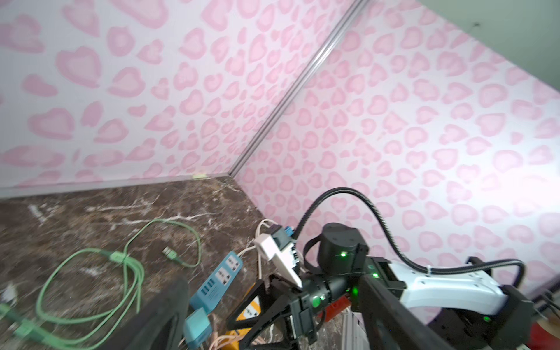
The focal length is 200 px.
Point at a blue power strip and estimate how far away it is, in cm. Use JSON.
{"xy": [211, 292], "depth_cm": 42.0}
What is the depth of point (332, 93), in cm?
78.5
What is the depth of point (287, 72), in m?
0.740
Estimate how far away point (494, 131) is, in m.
0.606
